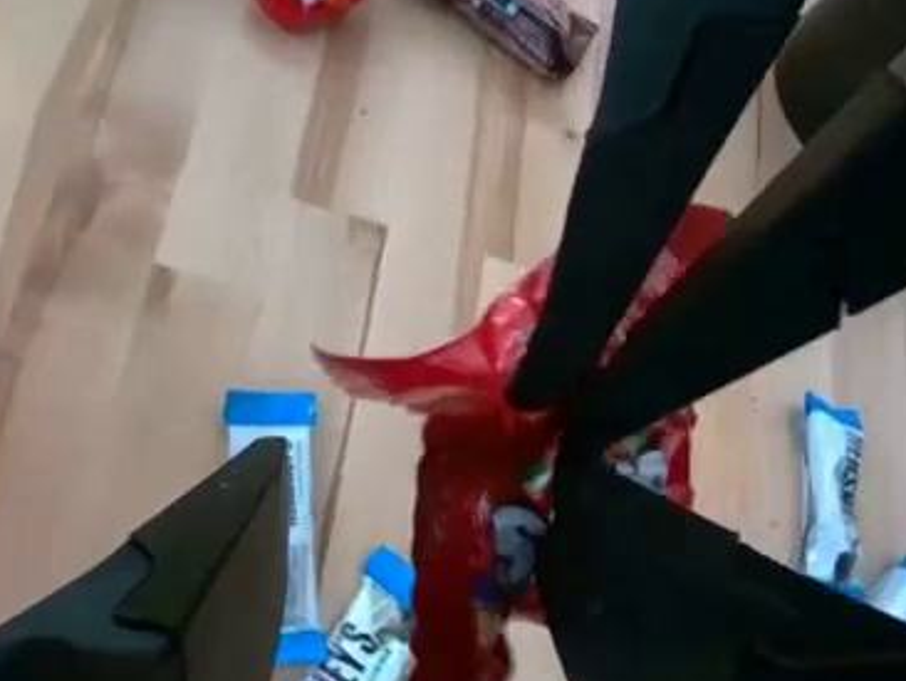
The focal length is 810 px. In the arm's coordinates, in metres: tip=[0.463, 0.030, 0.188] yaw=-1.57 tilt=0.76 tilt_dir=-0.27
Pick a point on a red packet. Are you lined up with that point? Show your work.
Red packet: at (481, 516)
Going straight down, the gripper lands at: (410, 474)
Gap right in the picture: about 0.000 m
Gap up in the picture: about -0.009 m
Picture right, in the arm's axes = (cos(yaw), sin(yaw)) = (cos(-1.57), sin(-1.57)) = (0.001, -1.000)
Picture up, in the arm's axes = (-sin(yaw), cos(yaw)) = (1.000, 0.001)
Move = gap right * picture right + gap up * picture up = 0.000 * (0.001, -1.000) + (-0.009) * (1.000, 0.001) = (-0.009, 0.000) m
New position = tip + move = (0.463, 0.030) + (-0.009, 0.000) = (0.454, 0.030) m
Distance to move = sqrt((-0.009)^2 + 0.000^2) = 0.009 m
Lined up (within 0.02 m)? 0.009 < 0.02, so yes
